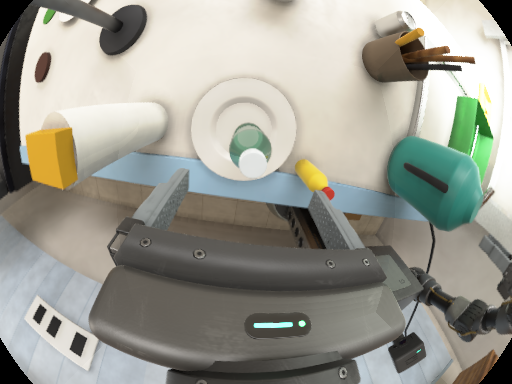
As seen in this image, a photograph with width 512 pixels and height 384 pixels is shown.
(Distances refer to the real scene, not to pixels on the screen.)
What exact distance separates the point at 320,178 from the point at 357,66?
32.7cm

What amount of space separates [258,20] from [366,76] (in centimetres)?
30.6

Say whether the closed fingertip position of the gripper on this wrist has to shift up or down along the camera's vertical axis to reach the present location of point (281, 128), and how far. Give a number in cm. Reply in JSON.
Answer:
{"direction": "up", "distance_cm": 14.1}

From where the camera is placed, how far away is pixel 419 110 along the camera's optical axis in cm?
34.6

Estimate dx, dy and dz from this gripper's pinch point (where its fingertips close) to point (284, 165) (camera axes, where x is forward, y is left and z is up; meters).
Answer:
(0.284, -0.074, 0.064)

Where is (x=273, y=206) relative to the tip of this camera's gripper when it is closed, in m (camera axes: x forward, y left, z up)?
(1.096, -0.127, -0.105)

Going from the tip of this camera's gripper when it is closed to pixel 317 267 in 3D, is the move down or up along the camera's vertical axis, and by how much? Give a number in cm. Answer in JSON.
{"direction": "down", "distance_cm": 3.1}

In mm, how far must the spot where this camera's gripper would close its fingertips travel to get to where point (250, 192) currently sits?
300

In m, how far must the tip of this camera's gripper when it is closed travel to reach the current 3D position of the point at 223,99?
0.28

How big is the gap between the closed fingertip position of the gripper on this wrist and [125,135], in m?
0.22

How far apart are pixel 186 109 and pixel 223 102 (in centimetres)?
9.1

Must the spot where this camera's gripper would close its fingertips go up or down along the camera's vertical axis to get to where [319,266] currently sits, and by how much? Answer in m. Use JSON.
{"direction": "down", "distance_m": 0.031}

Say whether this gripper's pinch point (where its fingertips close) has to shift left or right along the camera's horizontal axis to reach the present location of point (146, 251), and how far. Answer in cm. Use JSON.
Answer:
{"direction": "left", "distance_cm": 3.4}

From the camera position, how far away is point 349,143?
41.9cm

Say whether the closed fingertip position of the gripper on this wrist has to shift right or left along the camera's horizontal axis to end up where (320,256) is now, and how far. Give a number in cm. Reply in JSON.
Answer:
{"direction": "right", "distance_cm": 3.0}

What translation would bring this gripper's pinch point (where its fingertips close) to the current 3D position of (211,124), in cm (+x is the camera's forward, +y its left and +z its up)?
(21.5, 9.6, 14.8)

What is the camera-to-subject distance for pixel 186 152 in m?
0.40

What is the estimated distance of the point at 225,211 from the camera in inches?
60.43

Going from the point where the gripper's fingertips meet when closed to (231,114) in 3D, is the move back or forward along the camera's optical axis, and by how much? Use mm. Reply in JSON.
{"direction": "forward", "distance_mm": 216}

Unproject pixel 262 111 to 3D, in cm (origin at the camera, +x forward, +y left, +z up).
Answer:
(37.0, -1.5, 18.0)
